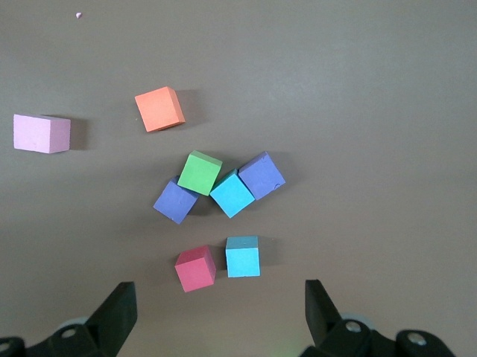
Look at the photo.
> Pretend the robot grabs the purple block at (261,175) and brings it to the orange block at (159,108). Does the gripper carry it left or right in the frame?
Left
> Would a 60 centimeters advance of the gripper push its fingertips past the spot where they're even with the orange block at (159,108)?
Yes
> Is the gripper located left or right of the green block at (201,170) in the camera view?
Right
> Camera directions only: what left/right, up/down and forward/back move takes the purple block at (261,175) to the pink block at (196,269)? (Unit: cm)
12.0 centimeters to the left / 18.0 centimeters down / 4.1 centimeters forward
